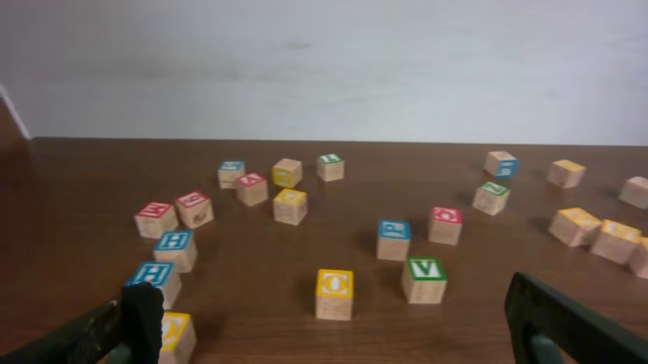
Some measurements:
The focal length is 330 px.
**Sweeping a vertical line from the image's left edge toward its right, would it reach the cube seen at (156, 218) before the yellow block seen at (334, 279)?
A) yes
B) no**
A

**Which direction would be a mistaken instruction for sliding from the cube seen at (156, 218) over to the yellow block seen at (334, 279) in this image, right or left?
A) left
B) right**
A

